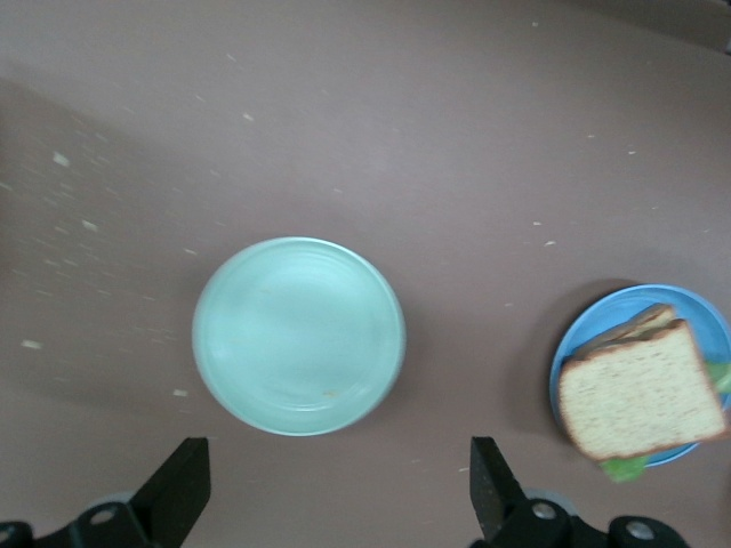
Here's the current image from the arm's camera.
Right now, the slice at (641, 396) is thirty-eight centimetres from the gripper tips.
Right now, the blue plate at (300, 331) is twenty-nine centimetres from the gripper tips.
